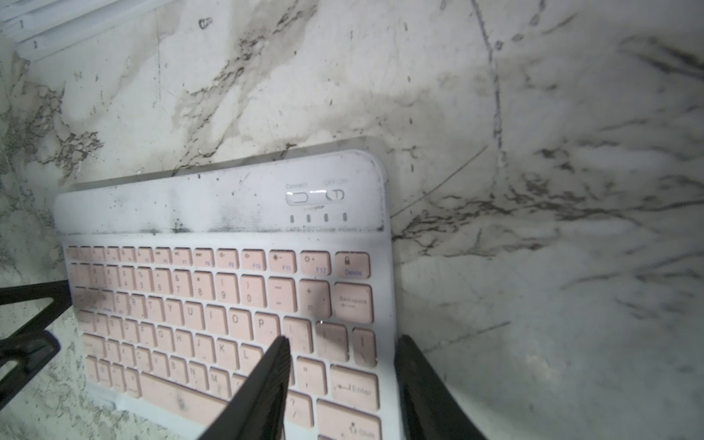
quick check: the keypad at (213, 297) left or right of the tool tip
left

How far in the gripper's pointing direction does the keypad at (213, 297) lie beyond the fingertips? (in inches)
1.2

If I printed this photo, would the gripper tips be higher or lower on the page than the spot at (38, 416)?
higher

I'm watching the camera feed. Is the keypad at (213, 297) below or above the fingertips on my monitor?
above

